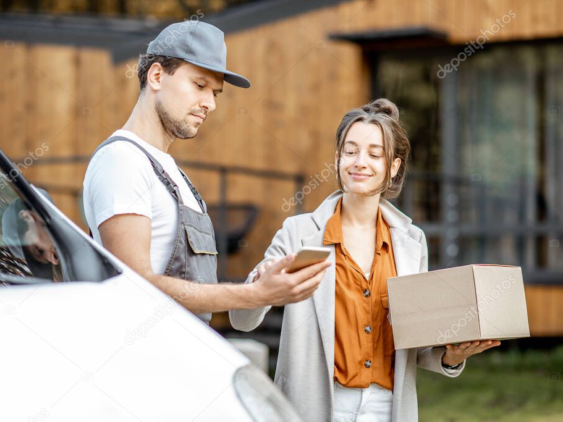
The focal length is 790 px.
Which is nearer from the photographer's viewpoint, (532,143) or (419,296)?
(419,296)

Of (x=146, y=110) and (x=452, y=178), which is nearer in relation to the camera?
(x=146, y=110)

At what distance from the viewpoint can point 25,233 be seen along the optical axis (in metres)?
2.27

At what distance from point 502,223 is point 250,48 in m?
4.41

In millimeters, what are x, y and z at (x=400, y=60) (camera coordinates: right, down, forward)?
(1660, -2091, 10956)

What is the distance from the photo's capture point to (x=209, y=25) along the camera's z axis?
2963mm

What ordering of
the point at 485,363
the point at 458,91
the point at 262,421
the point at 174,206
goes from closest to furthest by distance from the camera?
the point at 262,421, the point at 174,206, the point at 485,363, the point at 458,91

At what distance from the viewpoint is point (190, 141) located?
1190cm

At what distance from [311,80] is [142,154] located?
28.7 ft

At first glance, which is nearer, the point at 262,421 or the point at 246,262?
the point at 262,421

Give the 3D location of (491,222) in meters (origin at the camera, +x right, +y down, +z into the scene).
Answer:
(2.79, 0.15, 10.45)

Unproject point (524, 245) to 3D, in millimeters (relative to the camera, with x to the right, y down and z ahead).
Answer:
(3157, 450, 10218)

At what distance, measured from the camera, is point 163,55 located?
276 centimetres

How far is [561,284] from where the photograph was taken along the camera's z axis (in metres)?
9.58

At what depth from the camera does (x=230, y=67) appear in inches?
463

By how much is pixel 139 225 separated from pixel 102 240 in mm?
144

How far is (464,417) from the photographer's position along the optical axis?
21.8ft

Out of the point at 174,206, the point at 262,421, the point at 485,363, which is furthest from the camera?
the point at 485,363

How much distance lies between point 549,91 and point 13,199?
360 inches

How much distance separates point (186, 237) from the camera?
2.62 meters

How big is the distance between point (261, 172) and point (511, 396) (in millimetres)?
5139

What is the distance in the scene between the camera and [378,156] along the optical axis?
10.1ft

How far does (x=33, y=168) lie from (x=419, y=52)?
658 cm
